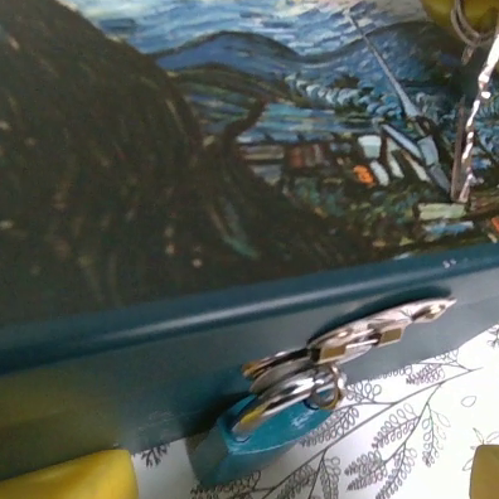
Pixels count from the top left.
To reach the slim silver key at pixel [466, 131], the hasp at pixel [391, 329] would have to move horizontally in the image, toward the right.
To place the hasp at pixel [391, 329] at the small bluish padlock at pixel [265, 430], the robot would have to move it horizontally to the left in the image.
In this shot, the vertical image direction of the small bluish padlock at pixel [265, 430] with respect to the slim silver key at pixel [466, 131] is down.
